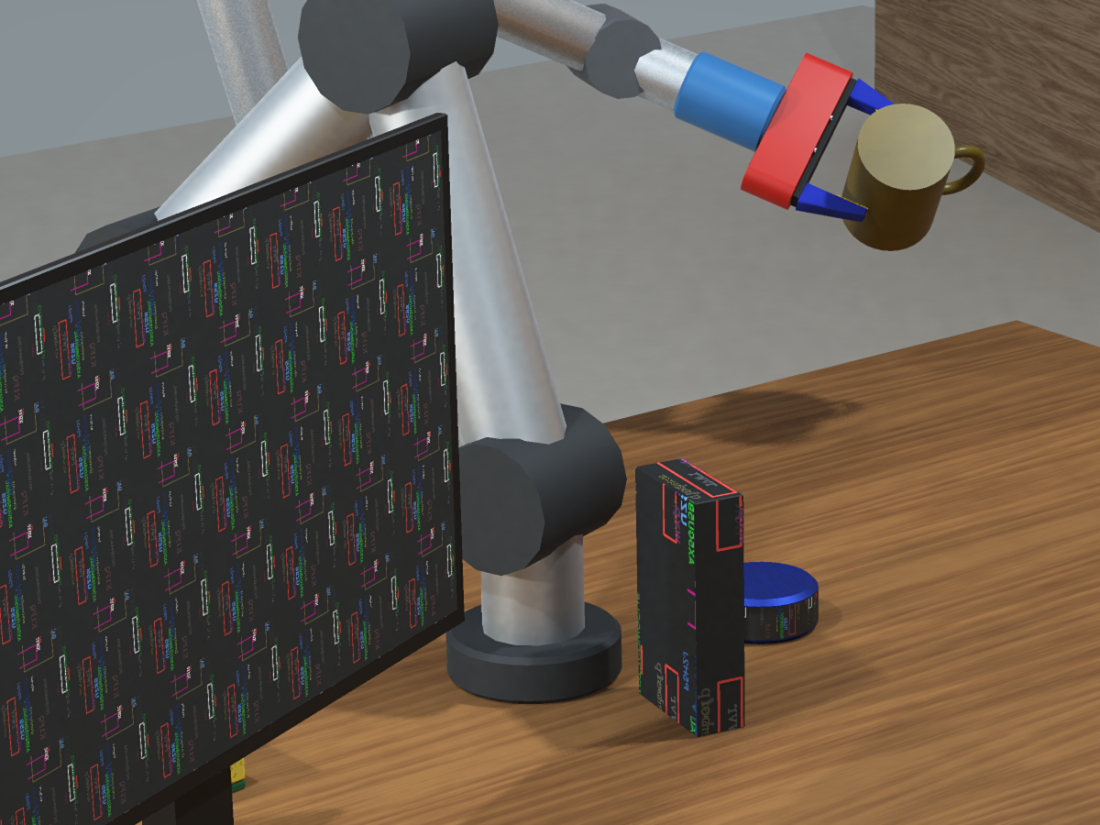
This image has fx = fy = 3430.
How far apart are the surface at column 1051, row 515 and the mug at column 903, row 175 in real space, point to point, in m?
0.3

How far apart are the can at column 778, row 602 and the surface at column 346, row 530 in real space, point to point, in m?
0.5

How far apart are the surface at column 792, row 592 and the box at column 690, row 596 in real space, point to point, in m?
0.2

How far apart are the surface at column 1051, row 624 and the surface at column 143, row 701 in real space, point to point, in m?
0.8

How far apart are the surface at column 928, row 148 and the surface at column 994, row 204 in real space, point to point, in m?
4.0

Between the surface at column 1051, row 515 and the box at column 690, row 596, which is at greater depth?
surface at column 1051, row 515

